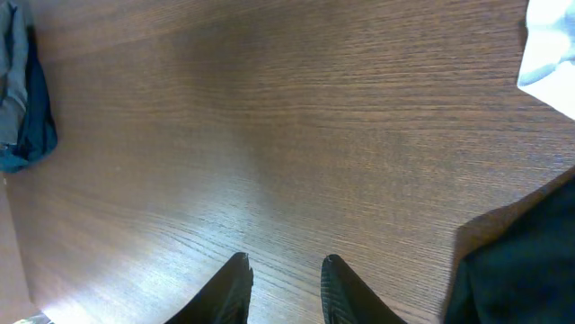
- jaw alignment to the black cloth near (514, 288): 5.5 inches right and 2.9 inches down
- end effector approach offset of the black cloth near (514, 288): 2.3 inches
